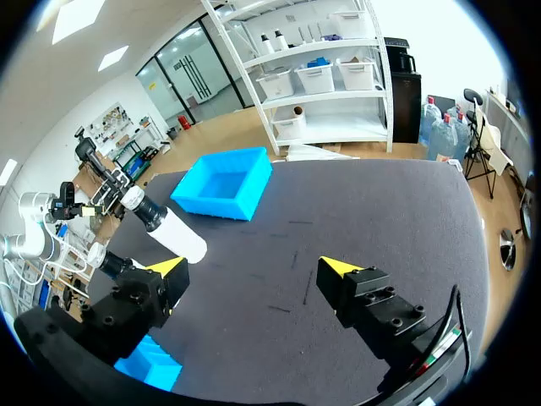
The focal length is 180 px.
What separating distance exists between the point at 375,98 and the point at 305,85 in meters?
0.783

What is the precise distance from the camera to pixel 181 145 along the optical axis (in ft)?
11.151

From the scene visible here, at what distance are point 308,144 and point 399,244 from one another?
4.880 ft

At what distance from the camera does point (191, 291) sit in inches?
11.98

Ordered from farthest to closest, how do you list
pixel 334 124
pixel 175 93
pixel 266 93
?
pixel 175 93 → pixel 334 124 → pixel 266 93

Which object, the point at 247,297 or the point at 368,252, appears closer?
the point at 368,252

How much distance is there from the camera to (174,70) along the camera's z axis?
2920 mm

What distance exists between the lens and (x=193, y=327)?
0.247 meters

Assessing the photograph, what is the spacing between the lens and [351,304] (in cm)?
6.3

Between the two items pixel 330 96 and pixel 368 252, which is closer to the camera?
pixel 368 252

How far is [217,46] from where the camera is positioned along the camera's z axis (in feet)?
7.754

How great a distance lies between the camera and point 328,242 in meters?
0.281

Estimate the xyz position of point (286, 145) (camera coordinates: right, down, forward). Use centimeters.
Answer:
(26.8, -54.6, 180.9)

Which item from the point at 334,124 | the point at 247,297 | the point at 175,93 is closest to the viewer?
the point at 247,297

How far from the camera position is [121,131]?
3.123 metres

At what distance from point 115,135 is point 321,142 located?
4.370m

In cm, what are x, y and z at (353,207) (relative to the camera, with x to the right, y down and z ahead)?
(17.4, 1.8, 30.3)

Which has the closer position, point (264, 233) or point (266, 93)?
point (264, 233)

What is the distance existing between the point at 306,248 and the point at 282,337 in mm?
155

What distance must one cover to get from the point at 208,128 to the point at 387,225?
3665 millimetres

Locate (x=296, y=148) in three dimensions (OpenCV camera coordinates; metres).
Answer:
(0.322, -0.447, 1.552)

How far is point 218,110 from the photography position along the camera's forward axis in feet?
11.862

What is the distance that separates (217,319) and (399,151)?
167.9cm
